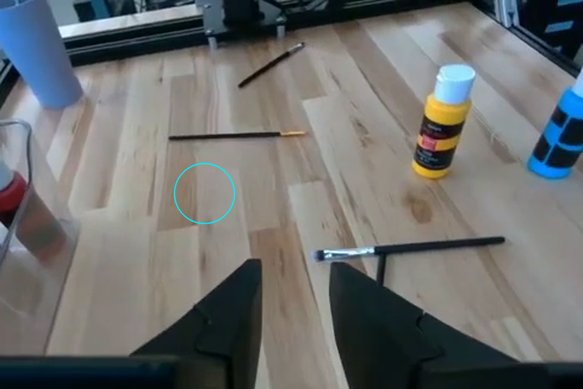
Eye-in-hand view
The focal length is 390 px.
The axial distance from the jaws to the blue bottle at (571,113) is 22cm.
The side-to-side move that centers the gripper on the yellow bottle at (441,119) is 13cm right.
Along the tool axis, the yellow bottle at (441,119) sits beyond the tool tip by 23cm.
